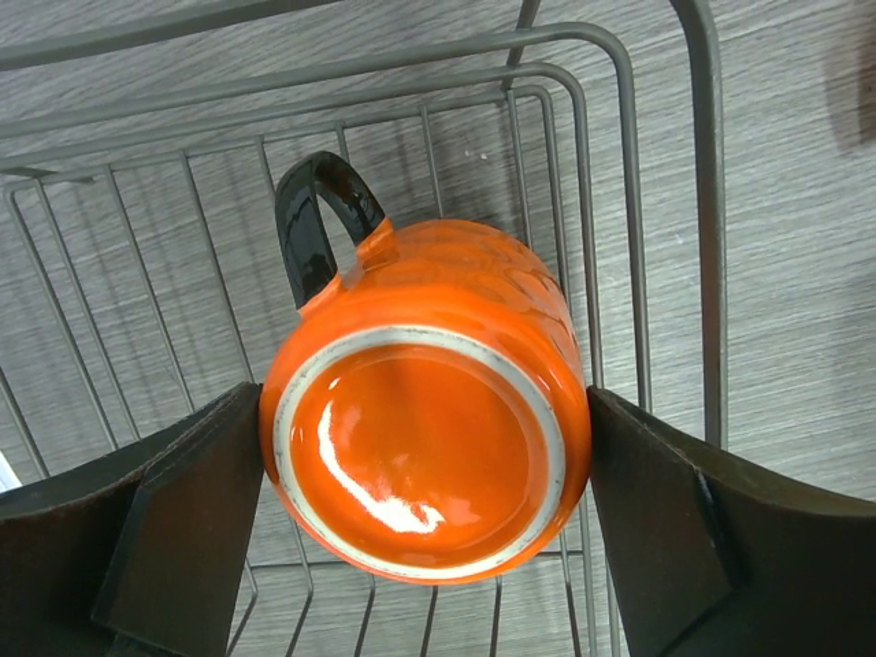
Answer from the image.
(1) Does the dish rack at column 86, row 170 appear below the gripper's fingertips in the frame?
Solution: no
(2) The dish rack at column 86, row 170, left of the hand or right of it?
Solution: left
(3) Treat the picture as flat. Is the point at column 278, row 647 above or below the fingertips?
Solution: below
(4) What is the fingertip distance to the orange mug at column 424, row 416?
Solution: 0.028 m
